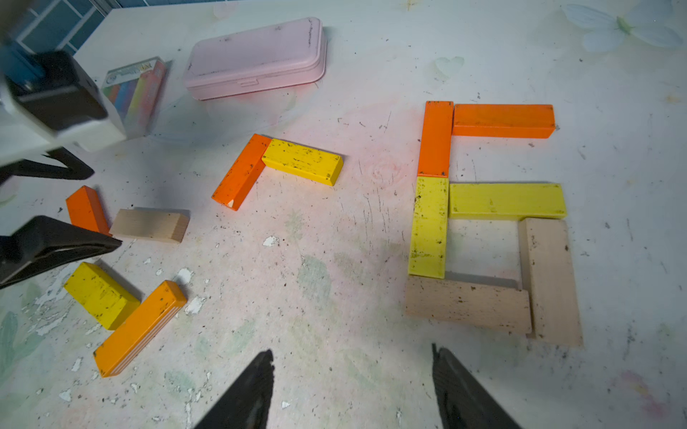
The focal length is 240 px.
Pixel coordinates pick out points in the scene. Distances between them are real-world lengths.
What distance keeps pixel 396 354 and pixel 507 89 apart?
0.933 ft

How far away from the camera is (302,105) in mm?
317

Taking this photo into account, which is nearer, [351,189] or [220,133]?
[351,189]

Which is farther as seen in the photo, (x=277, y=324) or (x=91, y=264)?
(x=91, y=264)

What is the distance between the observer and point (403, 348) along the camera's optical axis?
0.642 ft

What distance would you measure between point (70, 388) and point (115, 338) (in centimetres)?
6.9

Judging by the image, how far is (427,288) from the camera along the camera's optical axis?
0.20 m

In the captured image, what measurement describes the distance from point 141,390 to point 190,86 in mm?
342

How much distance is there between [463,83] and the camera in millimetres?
282

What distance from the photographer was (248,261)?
249 mm

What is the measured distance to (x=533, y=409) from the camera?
0.17 metres

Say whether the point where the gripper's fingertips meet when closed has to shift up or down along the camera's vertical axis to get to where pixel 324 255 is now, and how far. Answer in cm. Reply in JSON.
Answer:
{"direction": "up", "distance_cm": 2.1}

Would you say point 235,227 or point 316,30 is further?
point 316,30

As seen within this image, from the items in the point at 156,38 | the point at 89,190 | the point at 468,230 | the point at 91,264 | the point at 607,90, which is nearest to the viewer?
the point at 468,230

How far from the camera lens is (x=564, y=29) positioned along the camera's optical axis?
0.931 ft

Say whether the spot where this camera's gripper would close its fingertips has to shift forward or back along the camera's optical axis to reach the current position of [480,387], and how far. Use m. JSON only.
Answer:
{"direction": "back", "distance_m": 0.023}

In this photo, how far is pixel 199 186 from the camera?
0.30 metres

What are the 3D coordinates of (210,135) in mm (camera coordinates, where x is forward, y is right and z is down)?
(329, -187, -111)

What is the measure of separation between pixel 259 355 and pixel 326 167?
0.20 m

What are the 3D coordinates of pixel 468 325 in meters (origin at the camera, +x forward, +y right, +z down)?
(0.193, 0.098, 0.077)

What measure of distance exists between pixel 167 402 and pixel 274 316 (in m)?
0.11

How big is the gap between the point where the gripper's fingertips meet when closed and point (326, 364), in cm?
12.3

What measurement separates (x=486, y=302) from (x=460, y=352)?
41 millimetres

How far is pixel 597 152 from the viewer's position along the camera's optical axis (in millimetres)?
225

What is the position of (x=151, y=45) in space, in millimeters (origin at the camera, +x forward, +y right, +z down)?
(442, -359, -302)

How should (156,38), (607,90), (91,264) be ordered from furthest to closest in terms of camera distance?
(156,38) → (91,264) → (607,90)

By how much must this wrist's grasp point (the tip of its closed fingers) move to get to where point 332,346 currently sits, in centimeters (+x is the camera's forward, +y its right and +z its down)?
(11.1, -1.2, 4.8)
